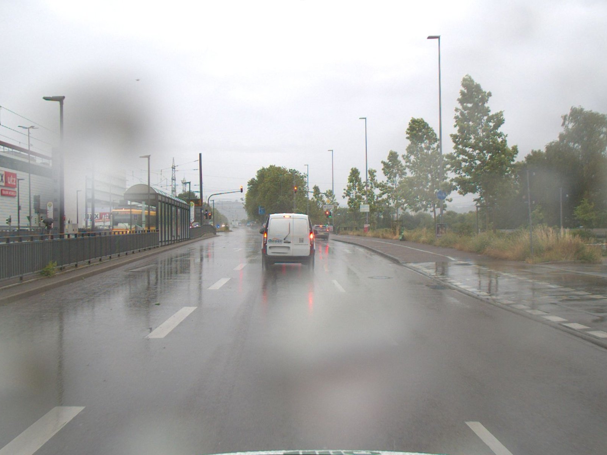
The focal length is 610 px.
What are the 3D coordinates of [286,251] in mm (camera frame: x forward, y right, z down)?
(19234, -542, 708)

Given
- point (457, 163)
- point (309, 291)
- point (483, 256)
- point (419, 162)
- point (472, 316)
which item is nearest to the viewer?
point (472, 316)

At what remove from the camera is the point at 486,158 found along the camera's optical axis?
3034 centimetres

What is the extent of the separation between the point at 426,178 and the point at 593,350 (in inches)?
1403

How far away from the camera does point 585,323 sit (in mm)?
9460

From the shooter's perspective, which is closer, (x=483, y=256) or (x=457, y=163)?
(x=483, y=256)

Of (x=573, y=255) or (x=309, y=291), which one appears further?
(x=573, y=255)

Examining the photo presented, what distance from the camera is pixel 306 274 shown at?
1925cm

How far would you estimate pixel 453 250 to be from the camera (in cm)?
3009

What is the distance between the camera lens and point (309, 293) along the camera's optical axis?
63.4 feet

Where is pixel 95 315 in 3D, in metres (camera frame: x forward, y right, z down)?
(9.88, -3.35, 1.36)

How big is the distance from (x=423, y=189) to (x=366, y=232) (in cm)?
2053

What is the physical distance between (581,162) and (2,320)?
72.8 m

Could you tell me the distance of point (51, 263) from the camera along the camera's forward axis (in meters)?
15.3

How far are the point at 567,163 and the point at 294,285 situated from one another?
205ft

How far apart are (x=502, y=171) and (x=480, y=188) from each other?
66.2 inches

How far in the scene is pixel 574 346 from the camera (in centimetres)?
797

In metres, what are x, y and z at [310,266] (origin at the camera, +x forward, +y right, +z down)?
(19.76, 0.22, 1.19)

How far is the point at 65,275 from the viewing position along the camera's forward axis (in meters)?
16.0

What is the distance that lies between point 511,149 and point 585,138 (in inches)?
1998

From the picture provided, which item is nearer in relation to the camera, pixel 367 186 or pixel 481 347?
pixel 481 347

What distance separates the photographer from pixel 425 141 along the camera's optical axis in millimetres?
43845

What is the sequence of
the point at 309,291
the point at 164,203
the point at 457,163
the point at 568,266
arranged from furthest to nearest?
1. the point at 164,203
2. the point at 457,163
3. the point at 568,266
4. the point at 309,291
